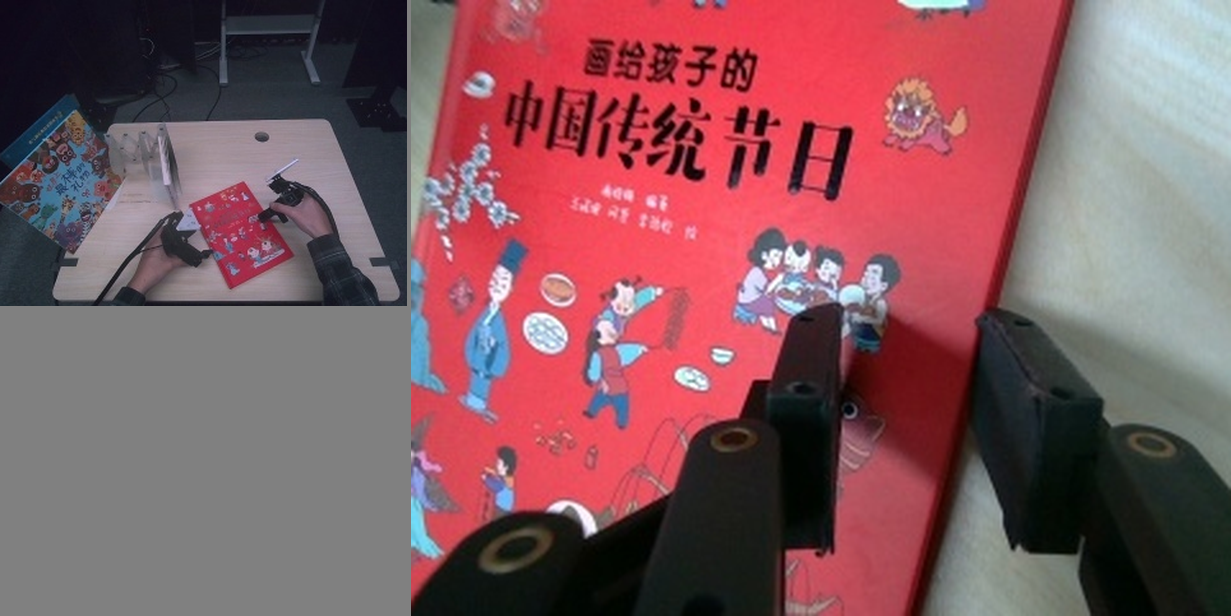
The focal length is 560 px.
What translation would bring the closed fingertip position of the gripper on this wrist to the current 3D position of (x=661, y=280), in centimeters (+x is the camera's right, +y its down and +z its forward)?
(-5.1, -1.2, 1.4)

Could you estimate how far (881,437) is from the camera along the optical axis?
0.320 ft

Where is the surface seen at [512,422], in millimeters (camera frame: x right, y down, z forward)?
(-83, 31, 154)

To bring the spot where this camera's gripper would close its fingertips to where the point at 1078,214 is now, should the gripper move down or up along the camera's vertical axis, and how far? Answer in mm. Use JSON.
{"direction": "up", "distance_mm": 25}

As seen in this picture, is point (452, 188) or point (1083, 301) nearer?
point (1083, 301)

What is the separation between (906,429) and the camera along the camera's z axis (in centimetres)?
9.6

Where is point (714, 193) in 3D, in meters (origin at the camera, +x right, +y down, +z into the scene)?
(-0.022, -0.024, 0.119)

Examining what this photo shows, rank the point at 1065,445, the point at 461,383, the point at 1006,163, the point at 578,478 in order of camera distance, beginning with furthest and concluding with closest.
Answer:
1. the point at 461,383
2. the point at 578,478
3. the point at 1006,163
4. the point at 1065,445

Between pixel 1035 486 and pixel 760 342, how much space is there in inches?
2.37

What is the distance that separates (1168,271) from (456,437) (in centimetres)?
18.9

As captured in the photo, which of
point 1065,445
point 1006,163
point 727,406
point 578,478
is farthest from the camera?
point 578,478

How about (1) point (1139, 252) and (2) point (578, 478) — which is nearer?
(1) point (1139, 252)

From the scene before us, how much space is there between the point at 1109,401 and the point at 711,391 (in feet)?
0.259

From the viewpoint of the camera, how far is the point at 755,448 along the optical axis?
6.8cm

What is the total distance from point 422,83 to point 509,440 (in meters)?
0.129

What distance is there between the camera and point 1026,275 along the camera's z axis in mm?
102

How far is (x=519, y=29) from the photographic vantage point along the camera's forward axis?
15.8 cm

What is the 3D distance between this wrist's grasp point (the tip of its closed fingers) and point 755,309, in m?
0.029

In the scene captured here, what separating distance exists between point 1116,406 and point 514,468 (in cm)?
14.9

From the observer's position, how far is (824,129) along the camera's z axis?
0.347ft

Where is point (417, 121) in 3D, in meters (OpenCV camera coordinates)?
(-0.137, -0.063, 0.196)

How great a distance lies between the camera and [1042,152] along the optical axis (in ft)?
0.327

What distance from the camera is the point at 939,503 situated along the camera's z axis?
3.77 inches

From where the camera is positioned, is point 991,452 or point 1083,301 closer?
point 991,452

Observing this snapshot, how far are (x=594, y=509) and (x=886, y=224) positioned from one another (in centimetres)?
9.9

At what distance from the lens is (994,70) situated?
9.2 cm

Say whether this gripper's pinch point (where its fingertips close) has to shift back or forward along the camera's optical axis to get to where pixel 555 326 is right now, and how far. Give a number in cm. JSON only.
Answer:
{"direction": "forward", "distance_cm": 3.3}
